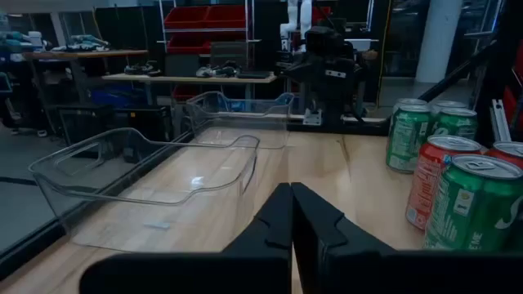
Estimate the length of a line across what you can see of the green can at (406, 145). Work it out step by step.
Physical size ≈ 13.1 cm
Edges: (402, 172), (413, 105)
Size in pixels = sqrt((413 - 402)^2 + (172 - 105)^2) = 68 px
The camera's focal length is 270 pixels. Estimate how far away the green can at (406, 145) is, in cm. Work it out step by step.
Distance = focal length * physical size / size in pixels = 270 * 13.1 / 68 = 52.0 cm
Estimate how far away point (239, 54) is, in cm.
334.6
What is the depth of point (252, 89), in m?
2.964
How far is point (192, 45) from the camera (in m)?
3.581
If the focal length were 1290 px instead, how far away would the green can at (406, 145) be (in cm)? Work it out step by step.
Distance = focal length * physical size / size in pixels = 1290 * 13.1 / 68 = 248.5 cm
